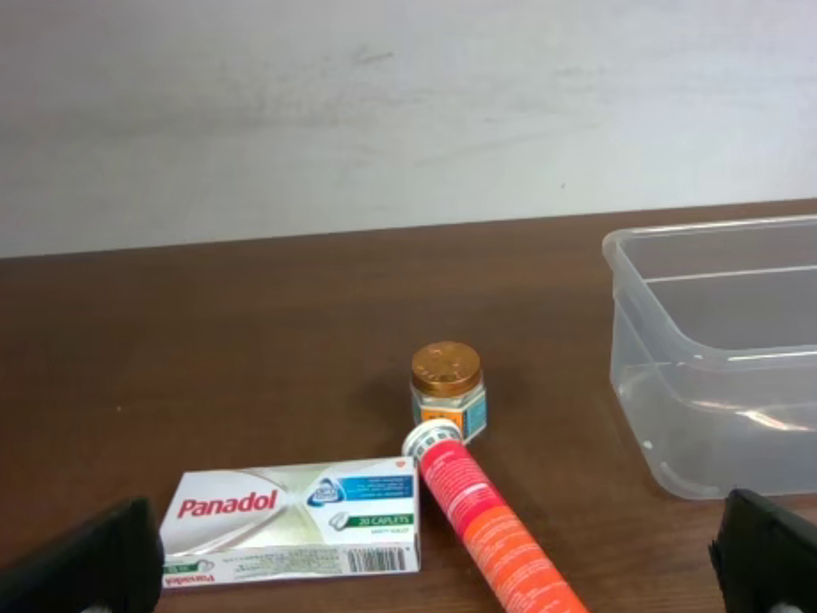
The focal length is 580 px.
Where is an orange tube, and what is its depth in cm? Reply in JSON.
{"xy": [546, 603], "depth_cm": 22.4}
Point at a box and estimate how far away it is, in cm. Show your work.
Position in the image: (306, 521)
Edges: (286, 466), (293, 576)
Apparent size = sqrt((293 - 286)^2 + (576 - 466)^2) = 110 px
Physical size ≈ 5.3 cm
Depth = focal length * physical size / apparent size = 580 * 5.3 / 110 = 27.9 cm
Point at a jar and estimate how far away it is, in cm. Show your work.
Position in the image: (448, 390)
Edges: (412, 390), (483, 390)
Apparent size = 483 - 412 = 71 px
Physical size ≈ 4.0 cm
Depth = focal length * physical size / apparent size = 580 * 4.0 / 71 = 32.7 cm
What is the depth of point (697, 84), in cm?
56.2
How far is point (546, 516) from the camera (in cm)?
29.5
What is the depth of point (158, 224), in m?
0.617
